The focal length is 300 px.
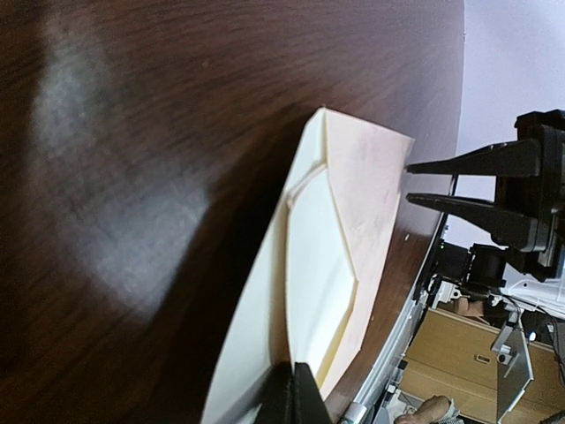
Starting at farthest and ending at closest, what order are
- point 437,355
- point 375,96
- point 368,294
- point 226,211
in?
1. point 437,355
2. point 368,294
3. point 375,96
4. point 226,211

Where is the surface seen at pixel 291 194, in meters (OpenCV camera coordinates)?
(0.000, -0.006, 0.072)

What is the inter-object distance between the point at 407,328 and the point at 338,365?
0.42 metres

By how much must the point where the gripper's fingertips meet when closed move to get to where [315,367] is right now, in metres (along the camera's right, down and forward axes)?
(0.011, 0.017, 0.038)

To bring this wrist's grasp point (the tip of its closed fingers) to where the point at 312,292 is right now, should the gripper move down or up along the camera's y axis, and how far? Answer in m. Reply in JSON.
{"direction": "up", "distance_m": 0.028}

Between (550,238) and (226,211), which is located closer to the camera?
(226,211)

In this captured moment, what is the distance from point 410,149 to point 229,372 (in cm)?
16.6

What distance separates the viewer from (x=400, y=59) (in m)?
0.13

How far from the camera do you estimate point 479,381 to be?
205.0 cm

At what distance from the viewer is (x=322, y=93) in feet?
0.26

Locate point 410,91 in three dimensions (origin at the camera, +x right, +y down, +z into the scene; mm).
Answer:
(69, -74, 151)

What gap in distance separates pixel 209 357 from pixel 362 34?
0.368 feet

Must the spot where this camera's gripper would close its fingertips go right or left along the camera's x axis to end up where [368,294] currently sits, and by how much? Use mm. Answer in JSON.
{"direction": "right", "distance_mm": 49}

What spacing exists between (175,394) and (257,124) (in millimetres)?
67

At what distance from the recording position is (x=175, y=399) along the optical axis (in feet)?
0.20

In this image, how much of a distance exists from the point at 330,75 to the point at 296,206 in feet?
0.13

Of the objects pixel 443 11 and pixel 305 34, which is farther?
pixel 443 11

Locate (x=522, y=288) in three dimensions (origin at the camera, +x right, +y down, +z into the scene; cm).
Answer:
(37.3, 10.9, 37.0)

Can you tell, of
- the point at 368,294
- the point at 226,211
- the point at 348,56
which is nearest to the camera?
the point at 226,211

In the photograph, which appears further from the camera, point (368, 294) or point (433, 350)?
point (433, 350)

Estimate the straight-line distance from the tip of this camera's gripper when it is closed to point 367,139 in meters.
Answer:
0.09

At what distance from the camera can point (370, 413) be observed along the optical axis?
557 mm

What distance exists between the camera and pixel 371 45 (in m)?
0.10

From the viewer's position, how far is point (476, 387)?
79.29 inches

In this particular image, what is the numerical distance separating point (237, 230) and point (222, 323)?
24 mm

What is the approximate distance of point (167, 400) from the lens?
0.194 ft

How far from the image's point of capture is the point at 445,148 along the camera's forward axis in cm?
34.3
